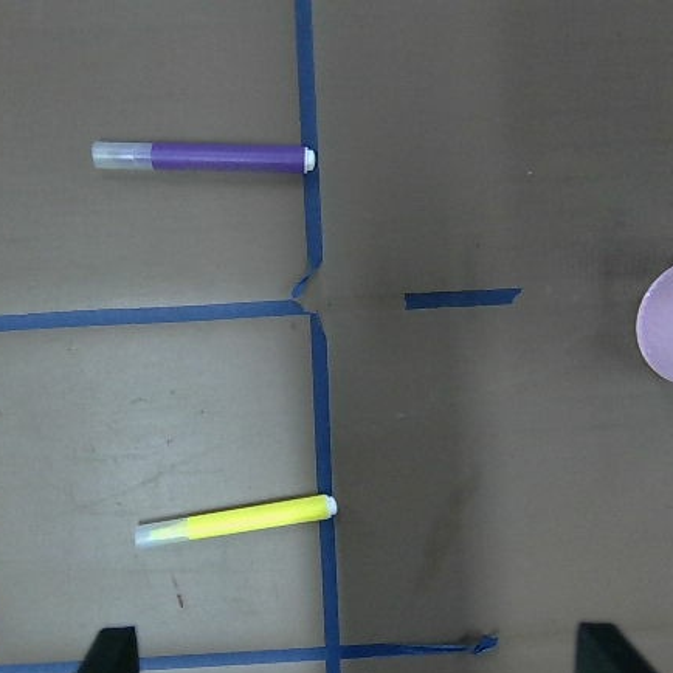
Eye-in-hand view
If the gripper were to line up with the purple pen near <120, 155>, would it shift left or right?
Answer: left
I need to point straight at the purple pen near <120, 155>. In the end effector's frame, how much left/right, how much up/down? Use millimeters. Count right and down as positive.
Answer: -124, -160
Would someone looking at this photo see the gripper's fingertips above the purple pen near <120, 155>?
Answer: no
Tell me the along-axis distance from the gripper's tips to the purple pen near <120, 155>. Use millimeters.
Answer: 290
